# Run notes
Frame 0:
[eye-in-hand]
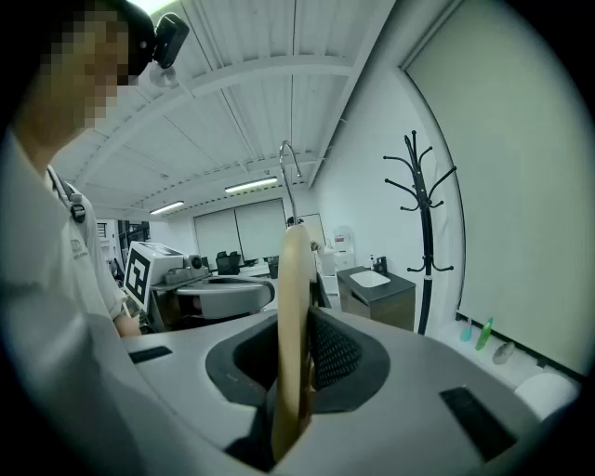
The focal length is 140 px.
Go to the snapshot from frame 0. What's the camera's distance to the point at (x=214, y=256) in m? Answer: Approximately 4.41 metres.
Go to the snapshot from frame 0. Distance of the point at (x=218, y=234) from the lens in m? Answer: Approximately 4.40 metres.
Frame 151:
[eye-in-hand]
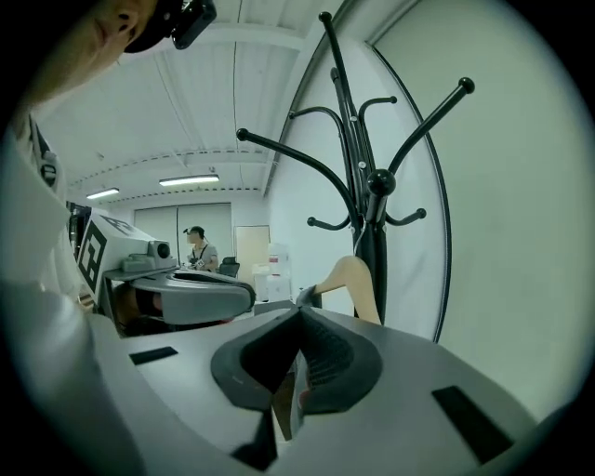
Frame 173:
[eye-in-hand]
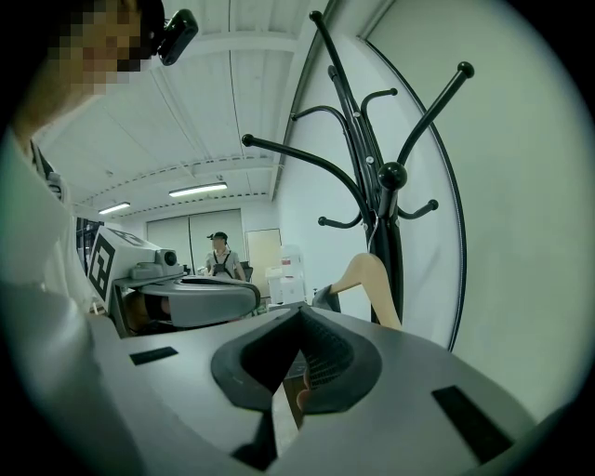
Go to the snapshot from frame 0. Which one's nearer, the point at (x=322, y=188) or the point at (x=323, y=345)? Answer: The point at (x=323, y=345).
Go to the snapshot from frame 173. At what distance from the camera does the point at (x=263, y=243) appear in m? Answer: Approximately 3.55 metres.
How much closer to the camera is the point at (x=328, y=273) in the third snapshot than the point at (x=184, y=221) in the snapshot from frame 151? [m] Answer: 2.27 metres.
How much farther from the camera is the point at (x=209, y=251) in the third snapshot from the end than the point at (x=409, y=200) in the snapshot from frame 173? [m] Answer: 4.02 metres.
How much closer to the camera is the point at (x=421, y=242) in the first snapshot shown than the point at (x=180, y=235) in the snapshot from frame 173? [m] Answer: 2.57 metres.
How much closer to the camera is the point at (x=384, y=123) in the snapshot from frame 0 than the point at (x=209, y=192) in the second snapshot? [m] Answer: 2.48 metres.
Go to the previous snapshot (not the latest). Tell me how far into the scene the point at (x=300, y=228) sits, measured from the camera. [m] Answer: Approximately 1.35 metres.
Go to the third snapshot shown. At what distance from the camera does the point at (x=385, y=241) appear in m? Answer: Approximately 0.18 metres.
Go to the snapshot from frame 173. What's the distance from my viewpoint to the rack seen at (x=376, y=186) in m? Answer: Approximately 0.18 metres.
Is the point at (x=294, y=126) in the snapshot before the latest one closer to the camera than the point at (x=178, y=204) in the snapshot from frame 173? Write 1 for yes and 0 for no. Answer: 1
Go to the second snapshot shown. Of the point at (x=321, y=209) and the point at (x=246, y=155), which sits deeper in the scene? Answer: The point at (x=246, y=155).
